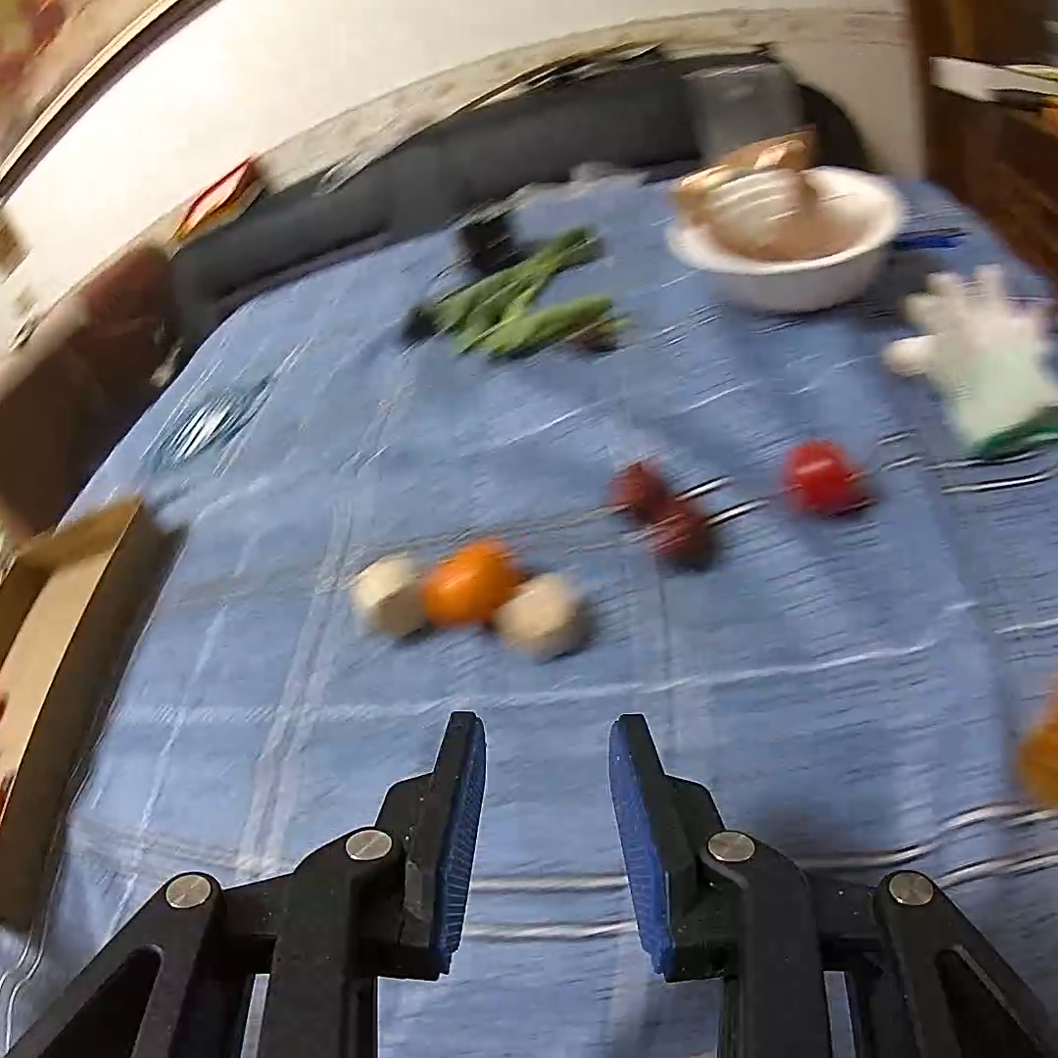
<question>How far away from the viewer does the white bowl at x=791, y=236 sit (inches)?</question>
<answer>approximately 11.6 in</answer>
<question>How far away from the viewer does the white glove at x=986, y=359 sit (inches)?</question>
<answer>approximately 8.7 in</answer>
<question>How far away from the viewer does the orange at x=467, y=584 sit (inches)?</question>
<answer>approximately 8.9 in</answer>
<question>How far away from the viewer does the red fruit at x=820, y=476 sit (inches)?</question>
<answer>approximately 8.4 in</answer>
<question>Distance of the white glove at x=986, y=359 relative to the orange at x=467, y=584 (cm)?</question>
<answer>approximately 26.9 cm</answer>
